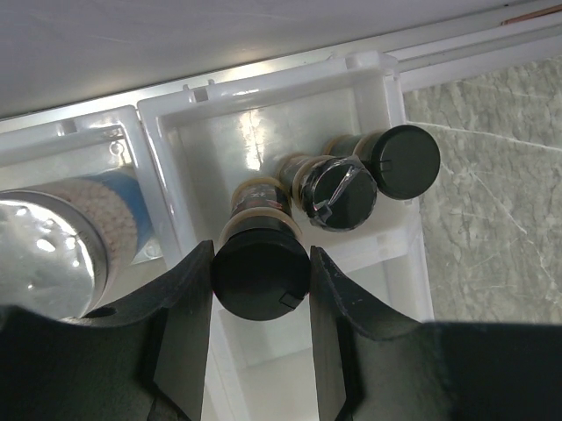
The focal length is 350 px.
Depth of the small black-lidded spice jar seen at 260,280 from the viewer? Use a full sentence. The scene depth at the small black-lidded spice jar seen at 260,280 is 0.128 metres.
